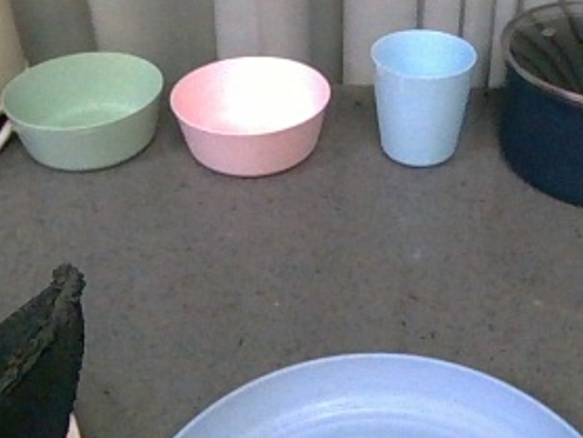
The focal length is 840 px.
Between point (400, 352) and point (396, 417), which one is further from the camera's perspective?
point (400, 352)

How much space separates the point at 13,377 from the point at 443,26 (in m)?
0.634

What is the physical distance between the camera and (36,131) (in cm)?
59.8

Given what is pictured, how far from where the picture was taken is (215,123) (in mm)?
655

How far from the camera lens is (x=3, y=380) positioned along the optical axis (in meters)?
0.084

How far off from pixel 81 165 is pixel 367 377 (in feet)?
0.944

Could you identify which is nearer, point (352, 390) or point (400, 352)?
point (352, 390)

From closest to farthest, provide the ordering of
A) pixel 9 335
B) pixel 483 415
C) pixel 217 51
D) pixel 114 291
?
pixel 9 335 < pixel 483 415 < pixel 114 291 < pixel 217 51

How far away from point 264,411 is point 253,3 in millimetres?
355

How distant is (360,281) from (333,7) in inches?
11.17

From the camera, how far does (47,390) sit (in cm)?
9.4

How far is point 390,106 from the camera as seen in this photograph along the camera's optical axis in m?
0.593

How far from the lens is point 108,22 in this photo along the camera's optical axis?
69.3 cm

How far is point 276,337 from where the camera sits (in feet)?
1.592

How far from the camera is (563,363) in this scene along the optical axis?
0.460 metres

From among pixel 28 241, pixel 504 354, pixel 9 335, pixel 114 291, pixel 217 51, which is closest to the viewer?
pixel 9 335

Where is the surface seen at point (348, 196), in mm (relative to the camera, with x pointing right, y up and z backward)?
(40, 16, -588)

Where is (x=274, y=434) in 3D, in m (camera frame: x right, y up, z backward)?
(-0.007, -0.102, -0.417)

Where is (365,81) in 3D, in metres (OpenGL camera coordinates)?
(0.064, 0.119, -0.711)

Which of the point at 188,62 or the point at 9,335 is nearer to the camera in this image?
the point at 9,335

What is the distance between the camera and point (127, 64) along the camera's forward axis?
2.222ft

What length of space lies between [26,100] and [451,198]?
329 mm

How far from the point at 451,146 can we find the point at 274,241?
0.512ft
